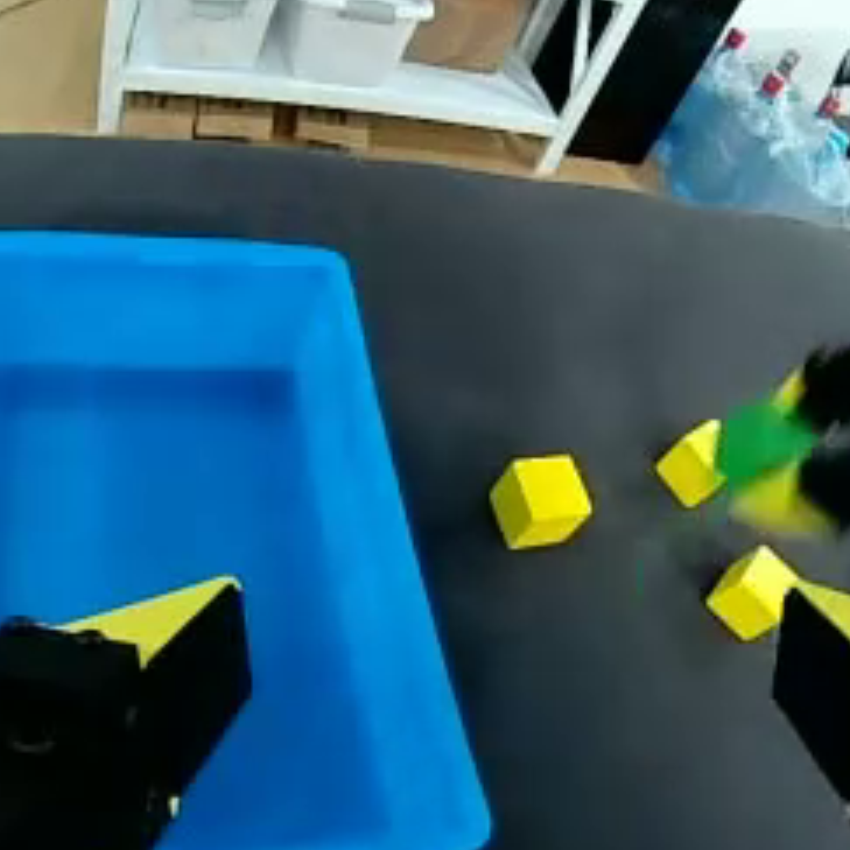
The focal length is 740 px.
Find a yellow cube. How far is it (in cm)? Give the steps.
Location: (540, 501)
Edge pixels: (499, 517), (579, 482)
Size in pixels = √((579 − 499)² + (517 − 482)²) = 87 px
True size ≈ 3.8 cm
Distance = focal length × true size ÷ size in pixels = 740 × 3.8 ÷ 87 = 32.3 cm
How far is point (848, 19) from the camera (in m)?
2.470
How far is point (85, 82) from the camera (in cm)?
147.1
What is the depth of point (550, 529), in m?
0.315
